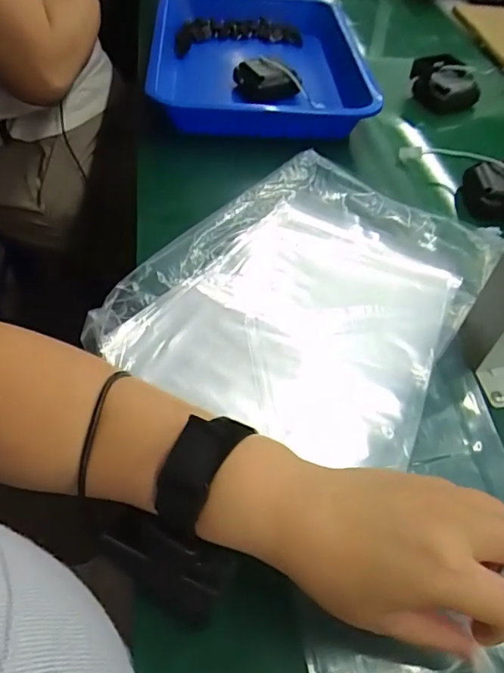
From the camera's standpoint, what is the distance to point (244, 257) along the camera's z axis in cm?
45.0

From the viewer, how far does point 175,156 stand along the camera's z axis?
0.540 m

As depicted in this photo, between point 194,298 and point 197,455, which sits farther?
point 194,298

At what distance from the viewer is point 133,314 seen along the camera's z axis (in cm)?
39.9

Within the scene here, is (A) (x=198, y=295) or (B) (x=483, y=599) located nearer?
(B) (x=483, y=599)

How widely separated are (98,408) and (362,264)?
28.0 centimetres

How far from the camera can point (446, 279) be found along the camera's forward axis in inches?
17.74

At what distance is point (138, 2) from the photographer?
33.62 inches

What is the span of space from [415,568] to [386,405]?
152 millimetres

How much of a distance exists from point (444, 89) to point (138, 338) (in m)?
0.567

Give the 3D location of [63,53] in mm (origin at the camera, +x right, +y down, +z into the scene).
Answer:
(-238, -357, 641)

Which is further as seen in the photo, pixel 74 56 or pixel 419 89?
pixel 419 89

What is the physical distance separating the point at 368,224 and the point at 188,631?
380 millimetres

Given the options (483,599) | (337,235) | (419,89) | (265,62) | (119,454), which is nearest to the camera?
(483,599)

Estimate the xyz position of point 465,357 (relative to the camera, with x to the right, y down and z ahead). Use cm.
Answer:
(16.7, 1.6, 39.8)

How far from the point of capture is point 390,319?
414 millimetres

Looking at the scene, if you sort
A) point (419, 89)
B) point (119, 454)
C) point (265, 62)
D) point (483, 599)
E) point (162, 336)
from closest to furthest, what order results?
point (483, 599)
point (119, 454)
point (162, 336)
point (265, 62)
point (419, 89)

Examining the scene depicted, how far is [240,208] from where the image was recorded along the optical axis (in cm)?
49.9

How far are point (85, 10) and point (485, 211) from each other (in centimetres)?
56.6

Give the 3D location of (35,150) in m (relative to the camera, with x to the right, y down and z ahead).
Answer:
(-0.342, -0.293, 0.801)

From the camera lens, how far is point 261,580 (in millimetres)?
276

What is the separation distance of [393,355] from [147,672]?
26.1 cm

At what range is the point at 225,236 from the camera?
47.7cm
